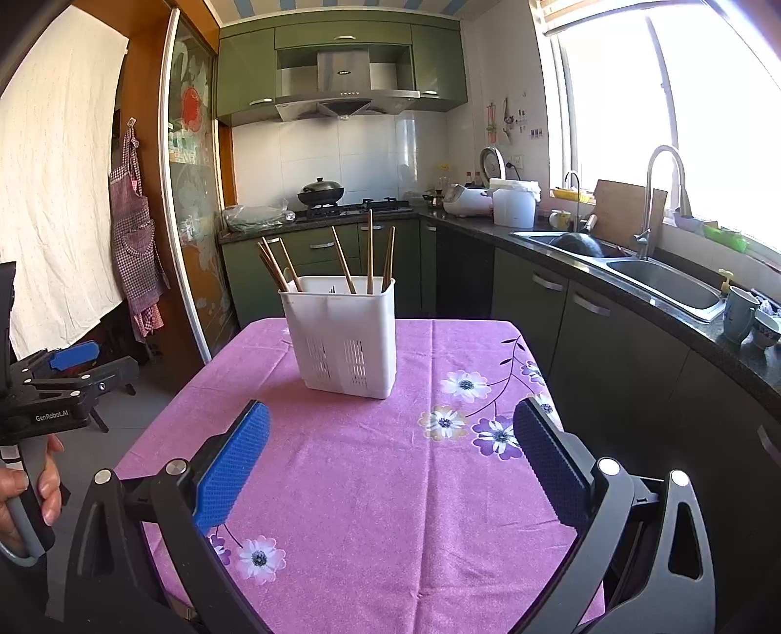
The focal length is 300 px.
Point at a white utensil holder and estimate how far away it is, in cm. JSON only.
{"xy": [342, 335], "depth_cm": 36.8}
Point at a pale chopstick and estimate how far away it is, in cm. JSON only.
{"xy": [297, 280], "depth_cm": 39.7}
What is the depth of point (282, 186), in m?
2.02
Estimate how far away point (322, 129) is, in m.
1.91
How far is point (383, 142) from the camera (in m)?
2.06
